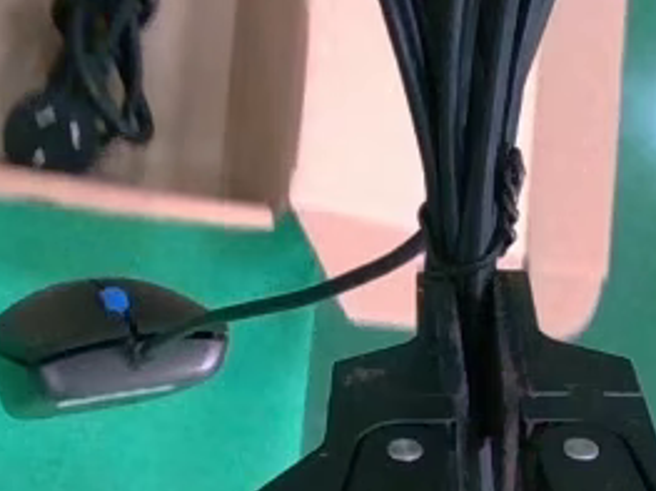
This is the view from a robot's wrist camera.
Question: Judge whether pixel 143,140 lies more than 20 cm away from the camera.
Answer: Yes

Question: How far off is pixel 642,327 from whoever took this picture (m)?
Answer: 0.596 m

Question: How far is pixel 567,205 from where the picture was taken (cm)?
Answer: 56.9 cm

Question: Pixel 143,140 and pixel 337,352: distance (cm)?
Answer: 13.1 cm

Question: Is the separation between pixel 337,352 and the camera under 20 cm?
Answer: No

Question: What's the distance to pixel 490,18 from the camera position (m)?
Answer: 0.143 m

